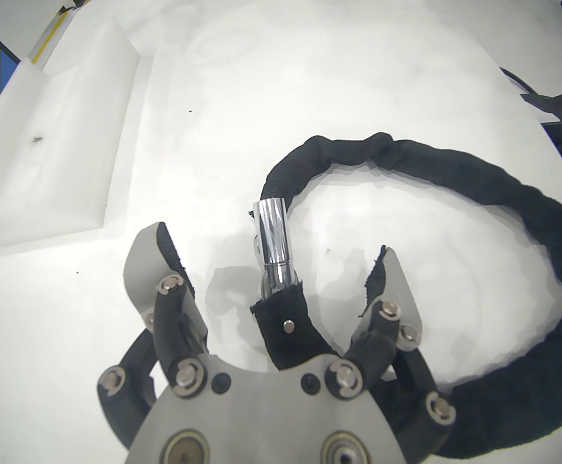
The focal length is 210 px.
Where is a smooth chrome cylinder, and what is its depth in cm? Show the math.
Pixel: (270, 213)
Edge pixels: (269, 198), (279, 290)
Span in pixels = √((279 − 269)² + (290 − 198)²) = 93 px
Real span ≈ 4.9 cm
Distance = focal length × real span ÷ span in pixels = 210 × 4.9 ÷ 93 = 11.1 cm
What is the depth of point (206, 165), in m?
0.18
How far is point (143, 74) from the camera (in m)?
0.24
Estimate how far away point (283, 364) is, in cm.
10.3
